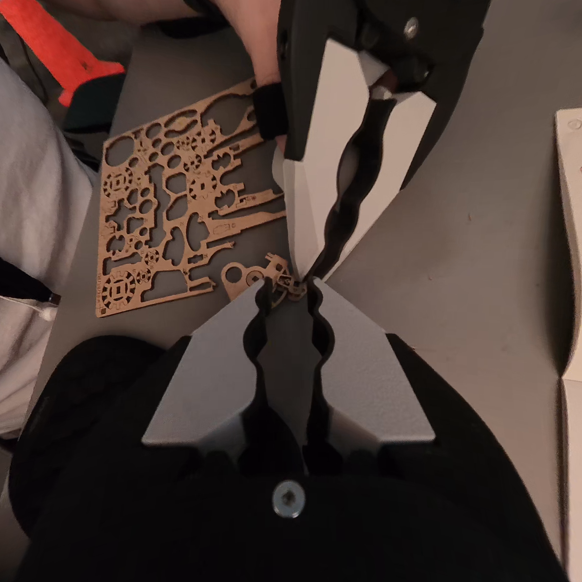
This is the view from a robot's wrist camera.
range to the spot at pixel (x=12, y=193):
8.4 in
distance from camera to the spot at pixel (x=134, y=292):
8.2 in
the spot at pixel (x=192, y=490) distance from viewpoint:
2.0 in
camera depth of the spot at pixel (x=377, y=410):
2.7 in
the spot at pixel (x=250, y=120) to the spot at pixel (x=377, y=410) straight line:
8.9 in
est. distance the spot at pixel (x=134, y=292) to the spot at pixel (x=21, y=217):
4.2 in
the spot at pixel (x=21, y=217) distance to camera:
8.7 in
